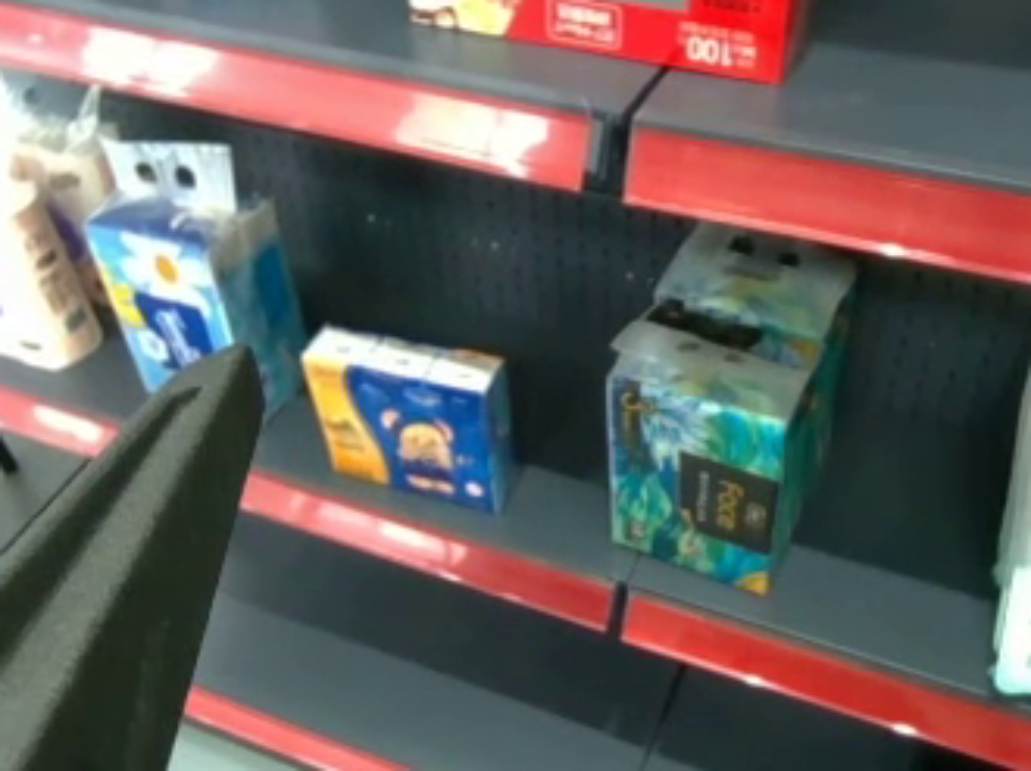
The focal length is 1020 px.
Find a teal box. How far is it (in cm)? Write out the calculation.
Location: (192, 263)
Edges: (124, 325), (290, 281)
Span in the image = sqrt((290 - 124)^2 + (325 - 281)^2) = 172 px
Real span ≈ 14.6 cm
Distance = focal length * real span / span in the image = 1020 * 14.6 / 172 = 86.6 cm
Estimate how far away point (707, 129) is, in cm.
52.4
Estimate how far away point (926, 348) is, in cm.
86.6
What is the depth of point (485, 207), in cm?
95.2
